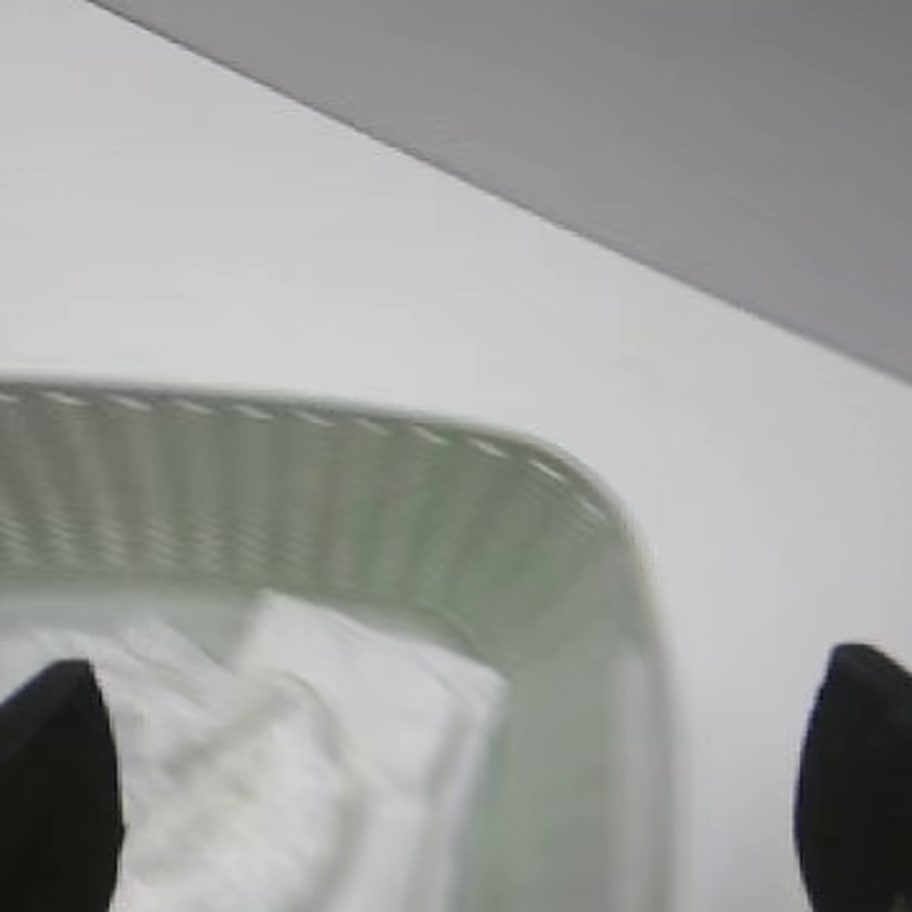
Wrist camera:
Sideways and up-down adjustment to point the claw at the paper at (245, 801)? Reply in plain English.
The offset is 4.6 cm to the left and 9.7 cm down.

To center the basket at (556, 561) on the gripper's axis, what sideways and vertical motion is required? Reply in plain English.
To center the basket at (556, 561) on the tool axis, the gripper moves 1.8 cm to the right and 3.4 cm down.

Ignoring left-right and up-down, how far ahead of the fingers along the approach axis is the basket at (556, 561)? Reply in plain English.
The basket at (556, 561): 10.7 cm.

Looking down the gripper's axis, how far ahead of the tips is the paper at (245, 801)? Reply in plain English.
Roughly 11.9 cm ahead of the tips.

